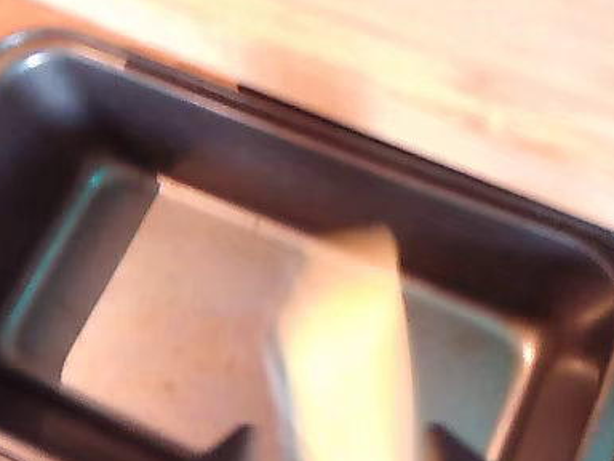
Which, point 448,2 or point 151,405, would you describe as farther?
point 151,405

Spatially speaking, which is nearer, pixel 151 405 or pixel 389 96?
pixel 389 96

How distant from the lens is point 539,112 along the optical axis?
18.2 cm

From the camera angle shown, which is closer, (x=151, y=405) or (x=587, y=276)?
(x=587, y=276)

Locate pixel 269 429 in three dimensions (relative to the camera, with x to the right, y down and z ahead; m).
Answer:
(-0.015, 0.082, 0.293)

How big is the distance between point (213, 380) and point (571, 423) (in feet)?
0.472

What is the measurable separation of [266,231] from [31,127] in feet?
0.350

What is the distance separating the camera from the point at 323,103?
0.204 m

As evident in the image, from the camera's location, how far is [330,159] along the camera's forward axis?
0.274 metres

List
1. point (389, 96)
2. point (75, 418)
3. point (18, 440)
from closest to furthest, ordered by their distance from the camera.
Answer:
point (389, 96)
point (18, 440)
point (75, 418)

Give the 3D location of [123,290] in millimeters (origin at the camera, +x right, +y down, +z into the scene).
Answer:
(-81, 27, 324)

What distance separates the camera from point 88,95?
312mm

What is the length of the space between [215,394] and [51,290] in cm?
9.0

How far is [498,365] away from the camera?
0.296 meters

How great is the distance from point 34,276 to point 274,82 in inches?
7.03

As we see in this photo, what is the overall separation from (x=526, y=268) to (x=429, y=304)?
49mm

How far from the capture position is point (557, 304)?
28.3cm

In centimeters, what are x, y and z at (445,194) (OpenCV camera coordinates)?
(5.0, -1.3, 26.1)

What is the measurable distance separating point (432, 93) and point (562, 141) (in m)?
0.034

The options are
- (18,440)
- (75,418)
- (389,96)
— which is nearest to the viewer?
(389,96)

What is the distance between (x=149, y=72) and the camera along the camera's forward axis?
0.952 ft

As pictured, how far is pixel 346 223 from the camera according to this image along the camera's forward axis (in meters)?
0.309

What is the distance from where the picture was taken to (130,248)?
33.2 centimetres
